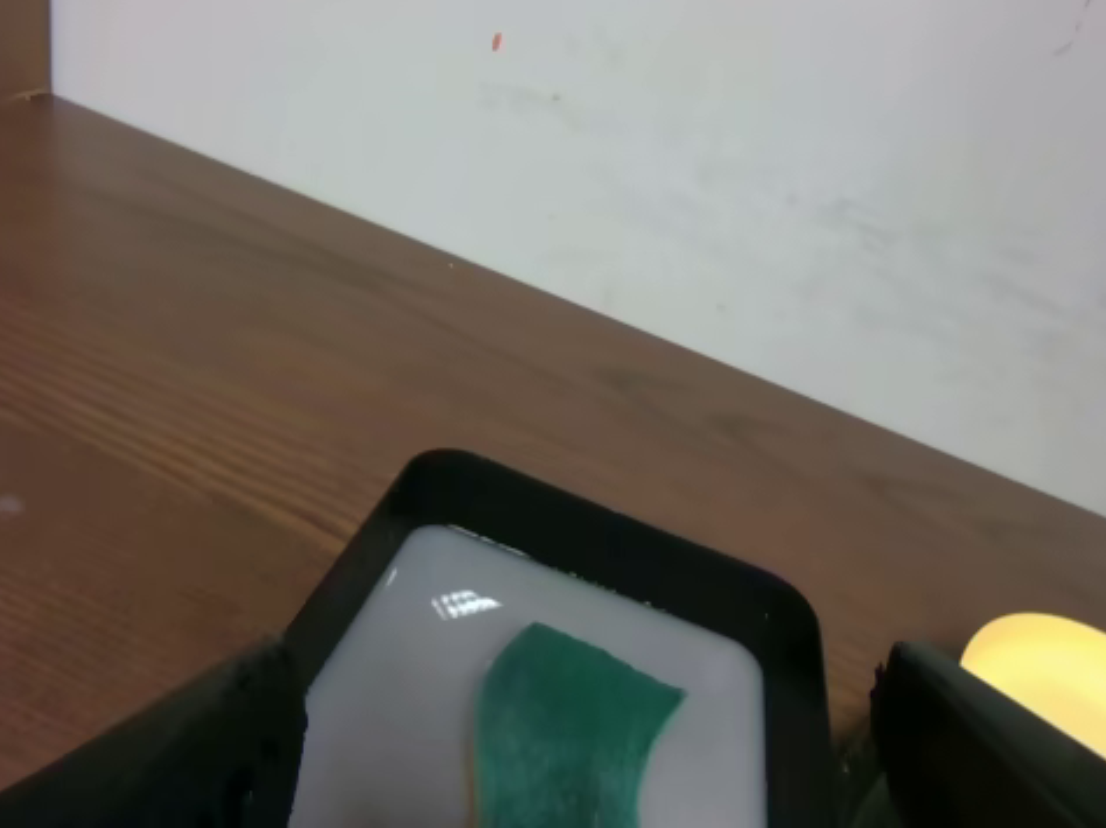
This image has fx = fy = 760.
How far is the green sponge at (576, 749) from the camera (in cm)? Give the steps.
Actual span ≈ 5.8 cm
Edge pixels: (476, 713), (643, 774)
Span in the image = sqrt((643 - 476)^2 + (774 - 713)^2) = 178 px
Depth = focal length * actual span / span in the image = 760 * 5.8 / 178 = 24.8 cm
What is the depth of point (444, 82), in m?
0.55
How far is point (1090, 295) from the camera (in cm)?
53.5
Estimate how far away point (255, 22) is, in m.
0.55
